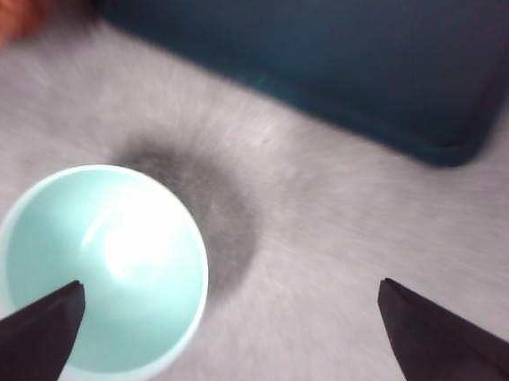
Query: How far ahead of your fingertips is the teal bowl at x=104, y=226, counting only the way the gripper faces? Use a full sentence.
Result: The gripper's remaining advance to be level with the teal bowl is 12.6 cm.
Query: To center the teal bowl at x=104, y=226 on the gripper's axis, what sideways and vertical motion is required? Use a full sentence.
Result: The sideways and vertical offset from the gripper's axis to the teal bowl at x=104, y=226 is 8.1 cm left and 3.8 cm down.
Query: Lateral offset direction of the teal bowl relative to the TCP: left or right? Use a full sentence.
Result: The side of the gripper that the teal bowl is on is the left.
